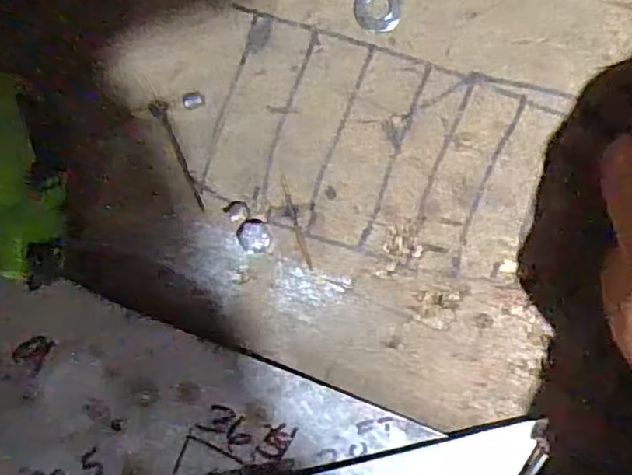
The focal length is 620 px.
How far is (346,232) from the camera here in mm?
205

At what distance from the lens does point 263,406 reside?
207 millimetres

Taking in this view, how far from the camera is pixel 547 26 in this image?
194 mm

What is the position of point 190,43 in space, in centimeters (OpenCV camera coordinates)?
(-4.1, -6.4, 20.8)

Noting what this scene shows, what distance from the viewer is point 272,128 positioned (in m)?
0.21

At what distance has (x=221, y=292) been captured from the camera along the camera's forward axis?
0.690 ft

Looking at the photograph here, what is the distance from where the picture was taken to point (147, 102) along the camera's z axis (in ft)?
0.68

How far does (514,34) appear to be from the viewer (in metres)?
0.20

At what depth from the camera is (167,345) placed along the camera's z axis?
0.21 metres

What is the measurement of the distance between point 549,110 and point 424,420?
107mm

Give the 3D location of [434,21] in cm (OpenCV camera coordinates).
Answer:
(3.8, -6.8, 19.9)

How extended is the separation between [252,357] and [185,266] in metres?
0.04

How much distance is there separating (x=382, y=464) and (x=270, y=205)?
9.4 centimetres

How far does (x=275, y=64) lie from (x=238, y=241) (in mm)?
60

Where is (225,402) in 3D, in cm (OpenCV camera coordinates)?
(-3.1, 5.6, 20.8)

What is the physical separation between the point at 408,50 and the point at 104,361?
0.471 feet

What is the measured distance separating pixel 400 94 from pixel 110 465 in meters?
0.16

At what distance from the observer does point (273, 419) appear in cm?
20.7
